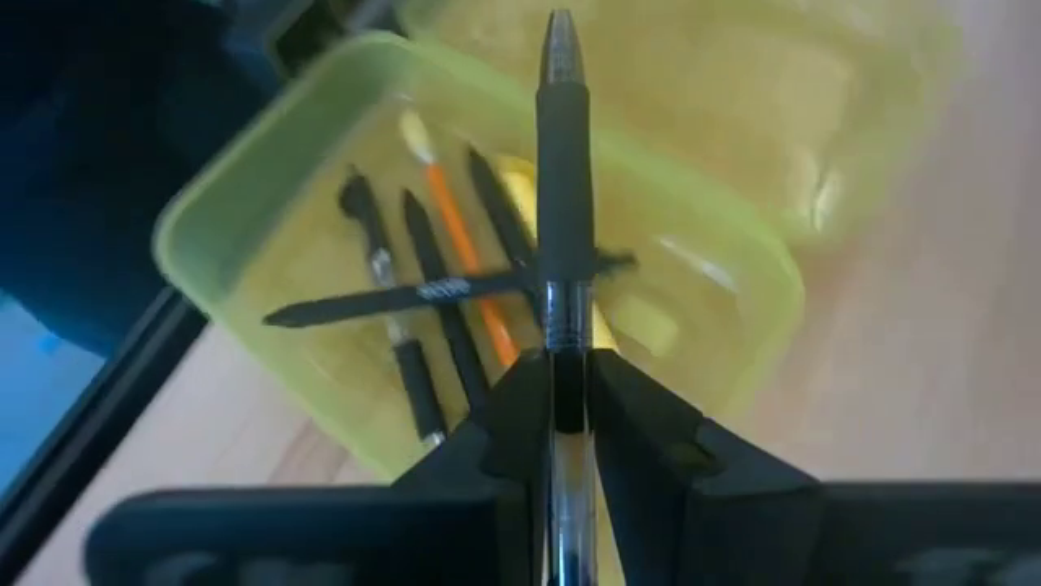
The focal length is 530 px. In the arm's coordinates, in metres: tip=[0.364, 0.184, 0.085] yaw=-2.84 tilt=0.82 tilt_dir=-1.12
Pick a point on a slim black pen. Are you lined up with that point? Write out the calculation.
Slim black pen: pixel (557, 214)
Spot straight below the gripper: (570, 383)
Gap right in the image ≈ 0.000 m
Gap up in the image ≈ 0.027 m
Image right, in the arm's axes = (cos(yaw), sin(yaw)) = (cos(-2.84), sin(-2.84)) = (-0.955, -0.297)
Image up, in the arm's axes = (-sin(yaw), cos(yaw)) = (0.297, -0.955)
Move = gap right * image right + gap up * image up = 0.000 * (-0.955, -0.297) + 0.027 * (0.297, -0.955) = (0.008, -0.026) m
Target = tip + move = (0.364, 0.184) + (0.008, -0.026) = (0.372, 0.158) m
Distance to move = sqrt(0.008^2 + (-0.026)^2) = 0.027 m
Lined up (within 0.02 m)? 0.027 >= 0.02, so no
